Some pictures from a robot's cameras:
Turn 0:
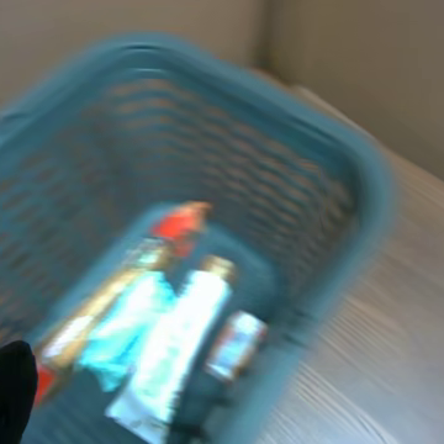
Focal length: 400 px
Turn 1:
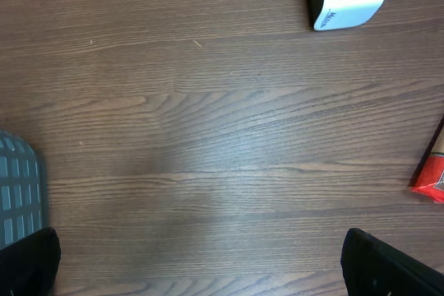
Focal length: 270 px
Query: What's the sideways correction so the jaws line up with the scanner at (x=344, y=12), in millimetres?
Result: 215 mm to the right
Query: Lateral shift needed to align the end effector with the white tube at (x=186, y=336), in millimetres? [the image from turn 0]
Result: 63 mm to the left
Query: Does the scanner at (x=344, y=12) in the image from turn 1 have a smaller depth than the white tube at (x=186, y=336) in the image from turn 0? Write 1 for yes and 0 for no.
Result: 1
